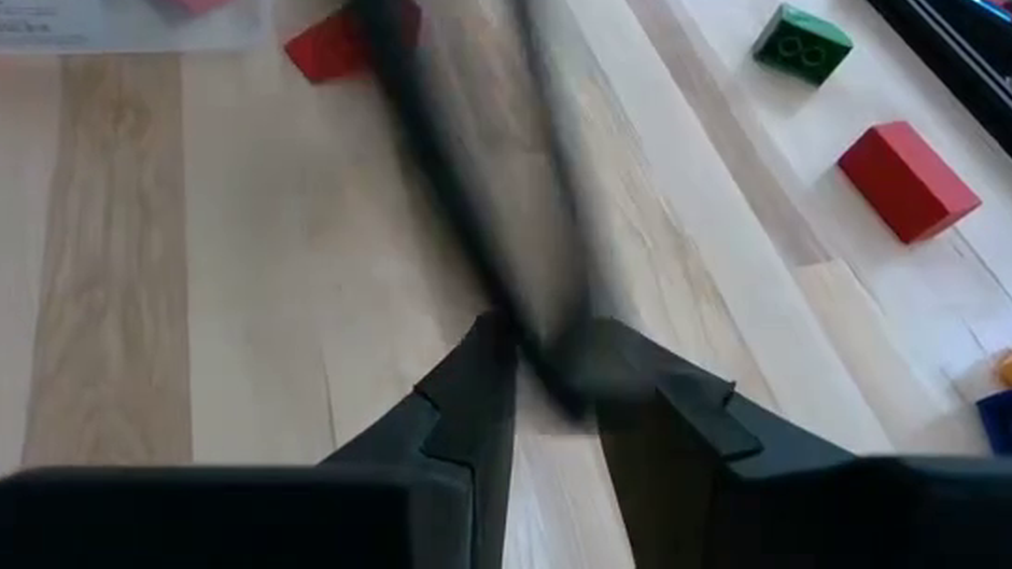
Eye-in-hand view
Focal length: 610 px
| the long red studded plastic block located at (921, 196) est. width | 4.1 cm |
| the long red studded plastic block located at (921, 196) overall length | 6.4 cm |
